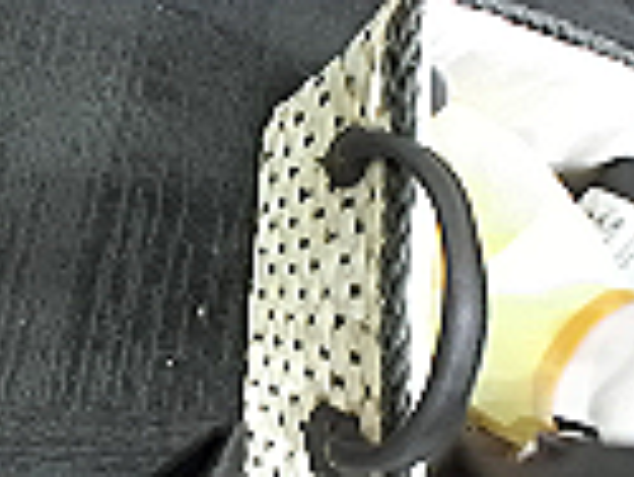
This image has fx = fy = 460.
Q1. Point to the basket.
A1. (322,266)

